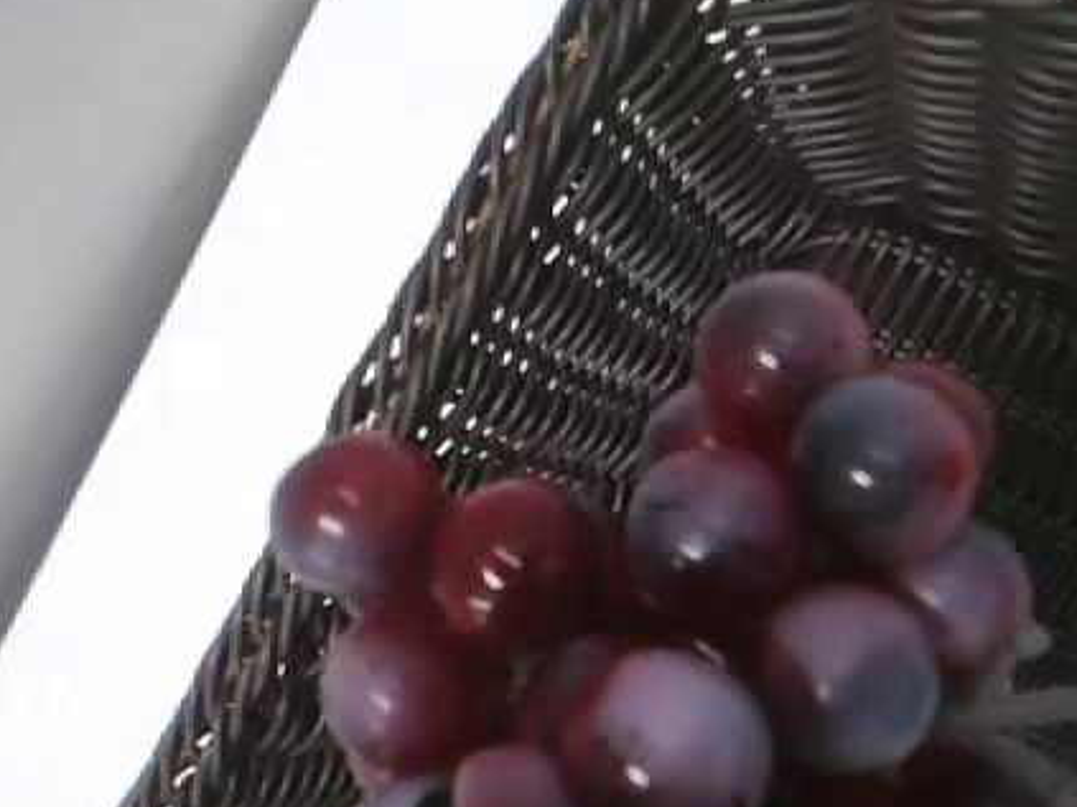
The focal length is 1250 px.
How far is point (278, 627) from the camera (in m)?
0.278
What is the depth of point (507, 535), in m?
0.126
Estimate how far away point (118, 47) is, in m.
0.392
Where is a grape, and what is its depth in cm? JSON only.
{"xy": [355, 510], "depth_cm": 13.2}
